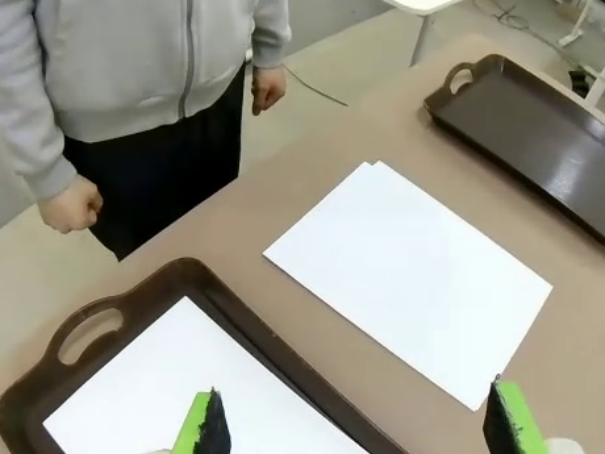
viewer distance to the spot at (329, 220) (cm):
58.7
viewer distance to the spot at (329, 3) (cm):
250.6
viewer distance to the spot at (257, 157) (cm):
187.7
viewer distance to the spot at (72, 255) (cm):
150.6
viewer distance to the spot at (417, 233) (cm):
58.9
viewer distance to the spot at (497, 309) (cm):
53.3
